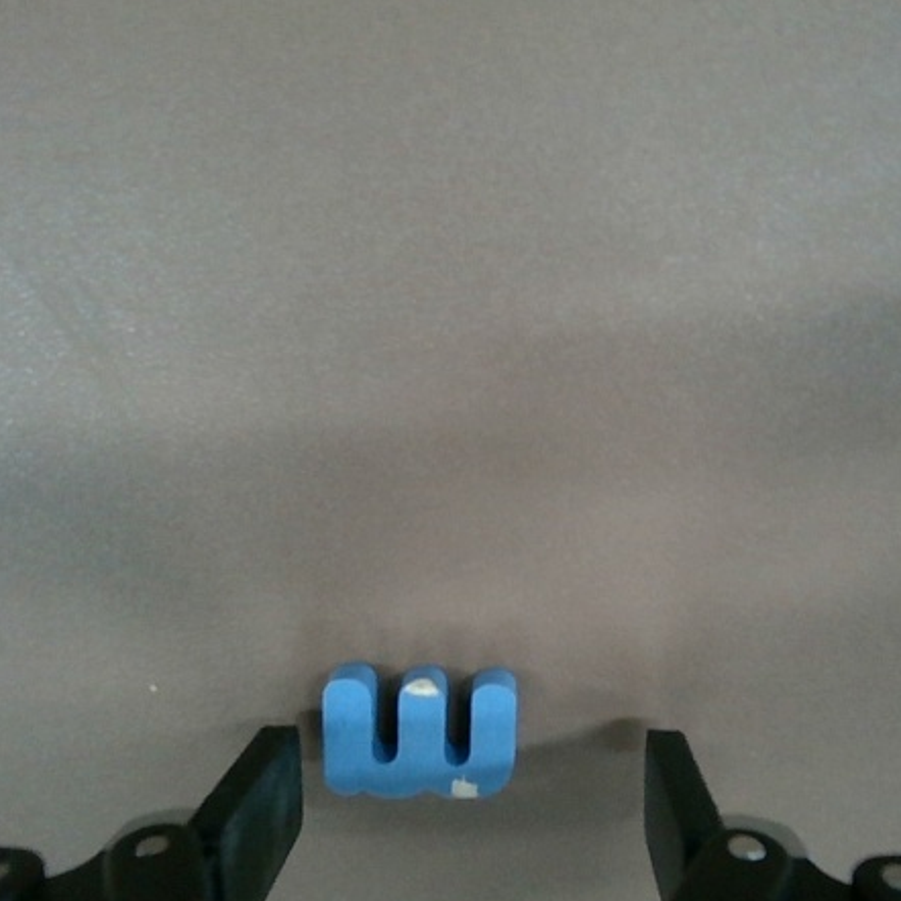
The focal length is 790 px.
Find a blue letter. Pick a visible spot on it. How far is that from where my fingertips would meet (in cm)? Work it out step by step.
Where the fingertips would meet: at (470, 790), depth ≈ 16.4 cm
Blue letter: at (416, 732), depth ≈ 14.5 cm
Ahead = object depth - fingertip depth = 14.5 - 16.4 = -1.9 cm
Right of the fingertips ≈ -0.9 cm
Down from the fingertips ≈ -1.8 cm
Straight-line distance = sqrt(ahead^2 + right^2 + down^2) = sqrt((-1.9)^2 + (-0.9)^2 + (-1.8)^2) = 2.8 cm
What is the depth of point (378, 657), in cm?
15.1
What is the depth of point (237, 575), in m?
0.148
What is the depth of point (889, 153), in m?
0.136
